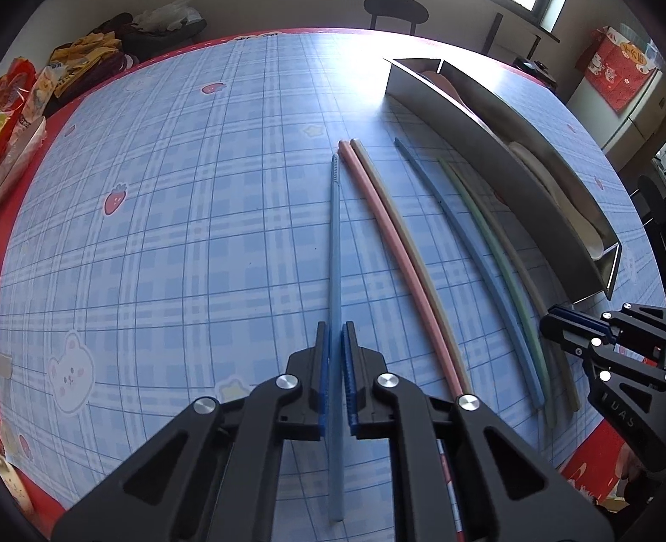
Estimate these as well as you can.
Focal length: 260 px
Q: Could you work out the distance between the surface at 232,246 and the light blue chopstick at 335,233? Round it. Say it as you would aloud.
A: Six centimetres.
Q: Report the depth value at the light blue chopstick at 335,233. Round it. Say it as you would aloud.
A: Fifteen centimetres.
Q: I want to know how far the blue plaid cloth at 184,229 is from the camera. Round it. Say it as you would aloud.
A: Fifteen centimetres.
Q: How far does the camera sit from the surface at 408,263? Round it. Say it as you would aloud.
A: Fourteen centimetres.
